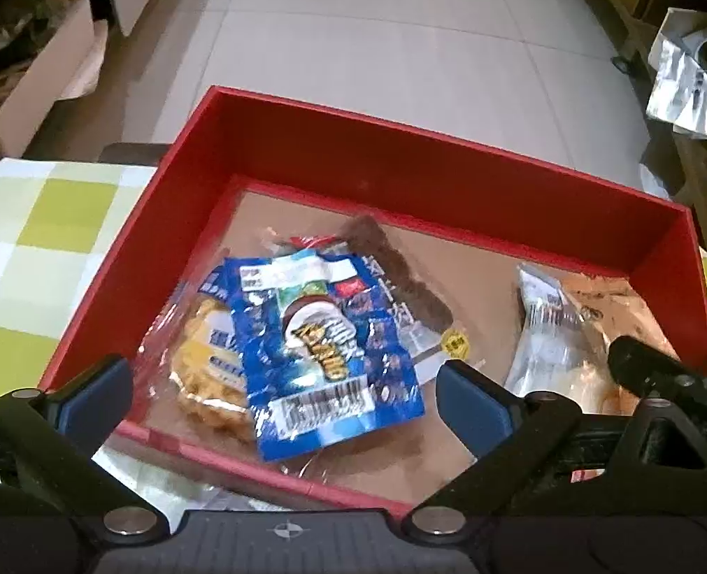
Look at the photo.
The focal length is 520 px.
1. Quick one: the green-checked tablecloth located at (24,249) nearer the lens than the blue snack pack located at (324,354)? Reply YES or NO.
NO
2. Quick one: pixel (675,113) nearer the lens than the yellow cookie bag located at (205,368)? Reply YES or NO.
NO
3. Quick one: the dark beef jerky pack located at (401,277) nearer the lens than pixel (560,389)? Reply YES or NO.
NO
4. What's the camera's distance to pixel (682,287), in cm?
about 24.4cm
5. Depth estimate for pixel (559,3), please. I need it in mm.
about 1036mm
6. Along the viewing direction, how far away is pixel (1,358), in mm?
about 233mm
